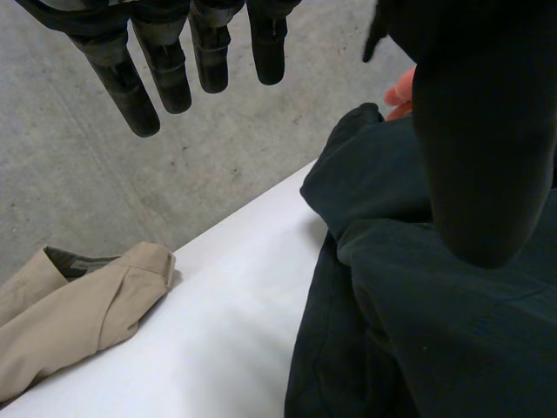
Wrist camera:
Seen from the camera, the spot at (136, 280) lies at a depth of 44 cm.
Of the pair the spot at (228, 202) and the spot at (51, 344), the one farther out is the spot at (228, 202).
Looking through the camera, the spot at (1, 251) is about 54 cm away.
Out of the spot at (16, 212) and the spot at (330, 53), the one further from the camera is the spot at (330, 53).
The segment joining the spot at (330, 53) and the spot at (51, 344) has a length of 82 cm.
